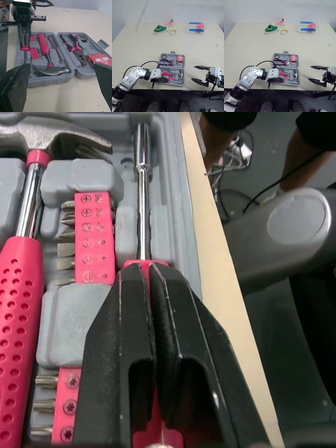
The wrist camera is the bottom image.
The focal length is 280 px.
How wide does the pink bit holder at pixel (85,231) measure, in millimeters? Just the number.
16

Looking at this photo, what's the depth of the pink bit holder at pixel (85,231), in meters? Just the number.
0.117

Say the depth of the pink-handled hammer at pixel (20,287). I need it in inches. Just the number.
4.1

